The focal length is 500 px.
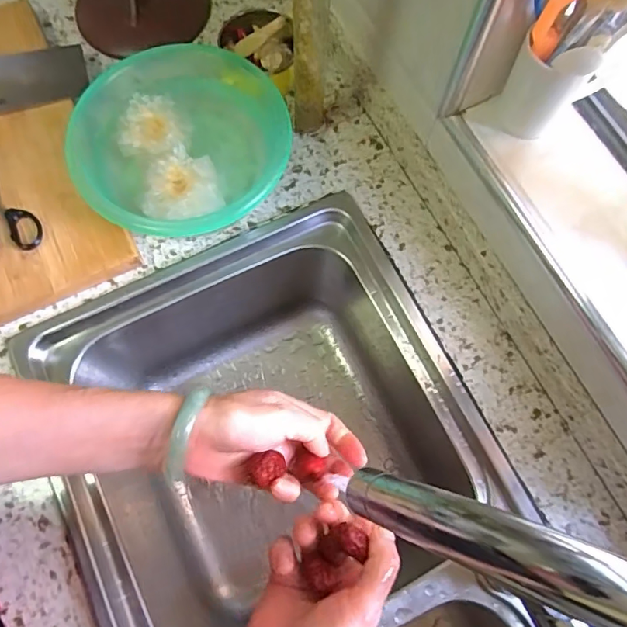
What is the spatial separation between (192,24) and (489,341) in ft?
1.79

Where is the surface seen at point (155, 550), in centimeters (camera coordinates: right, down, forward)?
(-17.1, 25.6, 54.2)

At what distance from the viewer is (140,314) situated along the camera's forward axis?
544 millimetres

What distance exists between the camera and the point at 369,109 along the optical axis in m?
0.59

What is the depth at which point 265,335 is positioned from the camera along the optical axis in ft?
2.37

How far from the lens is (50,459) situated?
0.32 metres

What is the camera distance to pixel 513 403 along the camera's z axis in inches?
20.07

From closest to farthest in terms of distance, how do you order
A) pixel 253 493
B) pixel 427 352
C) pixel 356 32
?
pixel 427 352 → pixel 356 32 → pixel 253 493

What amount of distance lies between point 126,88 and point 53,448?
407mm

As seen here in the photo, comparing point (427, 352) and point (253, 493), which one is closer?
point (427, 352)

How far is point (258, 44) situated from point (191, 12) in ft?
0.48

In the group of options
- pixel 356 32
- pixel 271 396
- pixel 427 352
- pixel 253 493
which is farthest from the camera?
pixel 253 493

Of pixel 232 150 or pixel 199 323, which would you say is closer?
pixel 232 150

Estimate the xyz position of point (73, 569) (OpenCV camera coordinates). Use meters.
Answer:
(-0.220, 0.234, 0.460)

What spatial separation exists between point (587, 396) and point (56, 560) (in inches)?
20.18

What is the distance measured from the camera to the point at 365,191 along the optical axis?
582mm

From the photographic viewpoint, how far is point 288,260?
0.58 meters

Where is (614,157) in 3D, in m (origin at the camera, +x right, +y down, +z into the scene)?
(0.285, -0.148, 0.475)

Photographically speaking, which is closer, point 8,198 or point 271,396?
point 271,396

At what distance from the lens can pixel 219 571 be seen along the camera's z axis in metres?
0.64

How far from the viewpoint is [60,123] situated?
1.886ft

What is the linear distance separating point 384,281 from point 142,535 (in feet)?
1.22

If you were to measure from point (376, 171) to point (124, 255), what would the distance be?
0.978 ft
